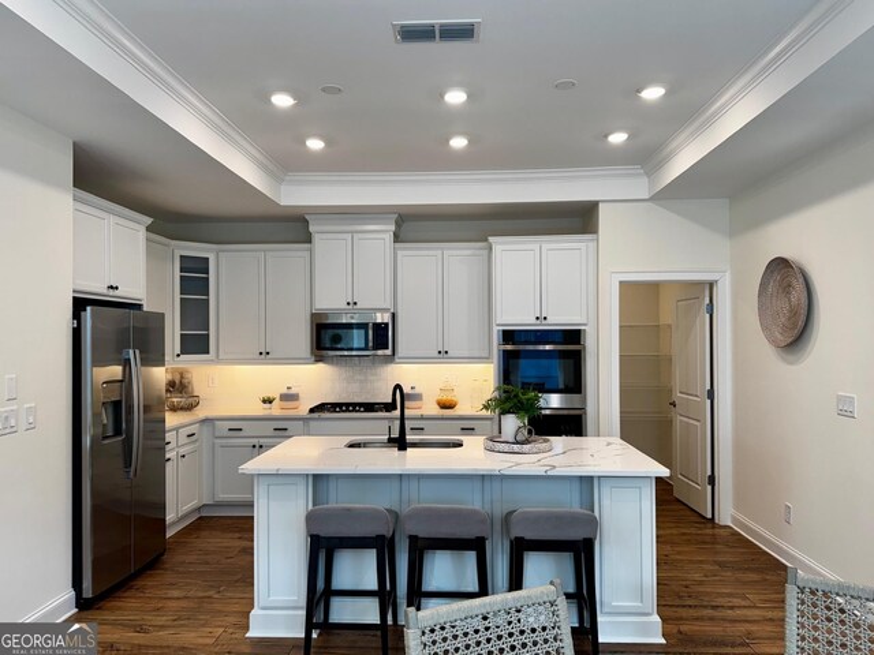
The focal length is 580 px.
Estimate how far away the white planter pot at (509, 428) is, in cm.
321.1
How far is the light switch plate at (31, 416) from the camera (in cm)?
292.8
